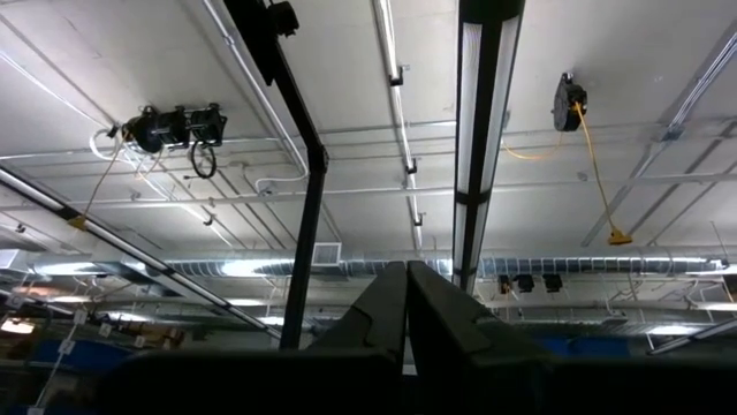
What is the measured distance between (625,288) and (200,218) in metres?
4.840

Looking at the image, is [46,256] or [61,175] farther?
[46,256]

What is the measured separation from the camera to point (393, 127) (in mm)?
2728

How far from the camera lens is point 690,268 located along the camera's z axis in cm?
369.1

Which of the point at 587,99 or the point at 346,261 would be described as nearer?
the point at 587,99

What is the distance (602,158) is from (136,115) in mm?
3584

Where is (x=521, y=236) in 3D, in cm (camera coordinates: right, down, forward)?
(157.2, 28.7, 387.3)

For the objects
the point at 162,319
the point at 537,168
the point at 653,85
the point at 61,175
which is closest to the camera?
the point at 653,85

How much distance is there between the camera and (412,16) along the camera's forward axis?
2.009 metres

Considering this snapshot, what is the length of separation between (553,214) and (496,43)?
2643 mm

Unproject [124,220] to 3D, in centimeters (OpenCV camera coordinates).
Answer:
(-273.3, 12.6, 409.8)

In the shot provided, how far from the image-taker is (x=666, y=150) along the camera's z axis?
267.8 centimetres

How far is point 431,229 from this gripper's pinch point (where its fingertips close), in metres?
3.871

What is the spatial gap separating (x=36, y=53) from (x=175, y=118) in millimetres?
868

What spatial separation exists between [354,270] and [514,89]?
275.6 cm

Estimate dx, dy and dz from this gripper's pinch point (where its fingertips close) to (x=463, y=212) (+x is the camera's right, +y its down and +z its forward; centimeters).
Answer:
(54.6, 0.1, 212.1)

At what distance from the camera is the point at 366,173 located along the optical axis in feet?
10.502

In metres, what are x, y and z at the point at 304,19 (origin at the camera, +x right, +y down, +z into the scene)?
(-0.370, -1.066, 2.071)

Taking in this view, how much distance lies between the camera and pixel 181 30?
86.79 inches

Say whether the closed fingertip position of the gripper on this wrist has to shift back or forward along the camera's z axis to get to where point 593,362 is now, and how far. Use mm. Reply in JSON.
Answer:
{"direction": "back", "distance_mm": 75}

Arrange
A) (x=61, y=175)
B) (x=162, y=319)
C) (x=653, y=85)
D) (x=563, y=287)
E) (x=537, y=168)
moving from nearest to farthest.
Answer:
(x=653, y=85), (x=537, y=168), (x=61, y=175), (x=563, y=287), (x=162, y=319)

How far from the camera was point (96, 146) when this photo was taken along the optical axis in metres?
3.084

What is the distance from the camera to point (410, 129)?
272.7cm

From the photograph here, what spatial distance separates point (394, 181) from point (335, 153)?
1.945ft

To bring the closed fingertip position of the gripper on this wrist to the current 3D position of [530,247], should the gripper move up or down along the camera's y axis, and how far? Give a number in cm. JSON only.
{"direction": "down", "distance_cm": 39.4}

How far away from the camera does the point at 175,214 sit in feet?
12.930

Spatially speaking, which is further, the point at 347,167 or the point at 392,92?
the point at 347,167
